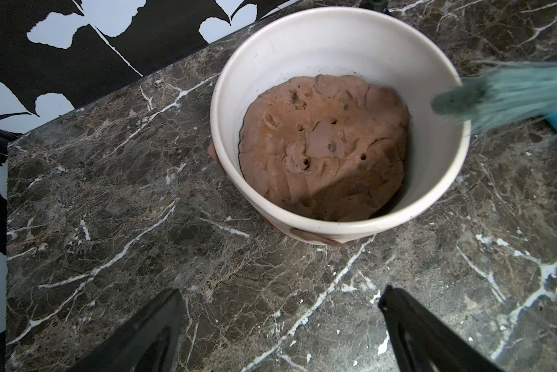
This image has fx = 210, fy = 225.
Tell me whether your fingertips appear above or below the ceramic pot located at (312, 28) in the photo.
below
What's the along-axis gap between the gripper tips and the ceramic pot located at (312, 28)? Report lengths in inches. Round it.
8 inches
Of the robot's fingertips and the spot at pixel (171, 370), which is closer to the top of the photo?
the robot's fingertips
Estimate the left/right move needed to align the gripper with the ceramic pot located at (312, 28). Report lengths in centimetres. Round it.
3 centimetres right
